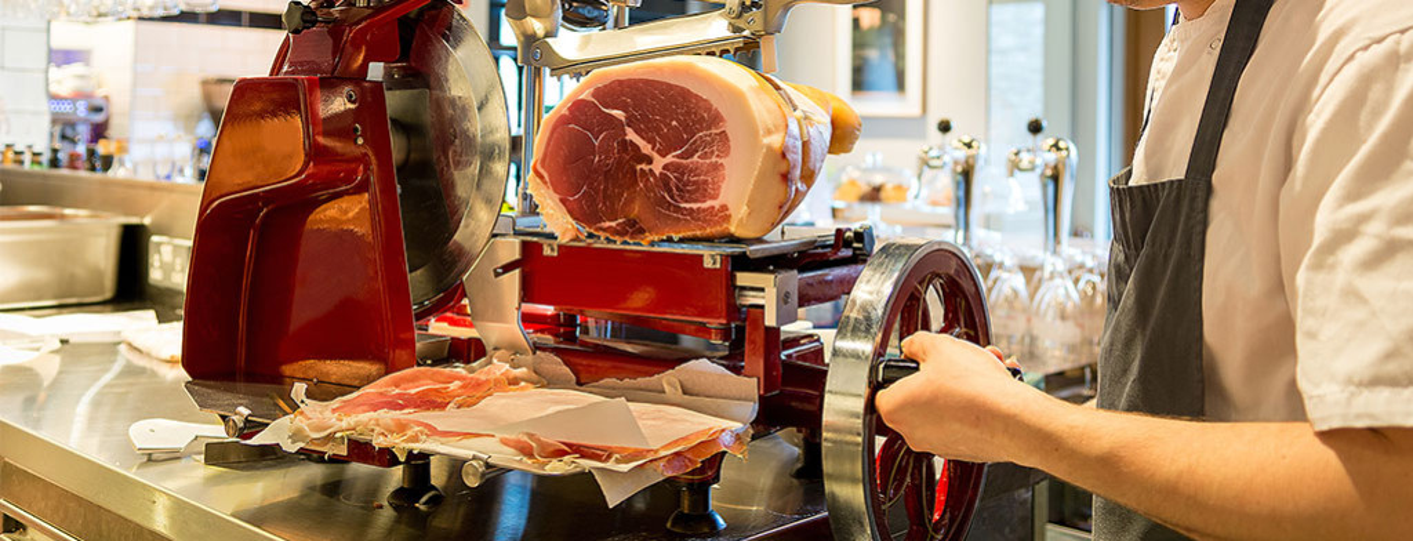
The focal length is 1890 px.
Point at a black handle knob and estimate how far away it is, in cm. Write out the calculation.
Position in the image: (905, 370)
Edge pixels: (875, 373), (1019, 370)
Size in pixels = sqrt((1019 - 875)^2 + (373 - 370)^2) = 144 px
Actual size: about 11.0 cm
Depth = focal length * actual size / size in pixels = 1890 * 11.0 / 144 = 144.4 cm
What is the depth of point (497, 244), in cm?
177.8
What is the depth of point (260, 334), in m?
1.847
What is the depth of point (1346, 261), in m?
1.188
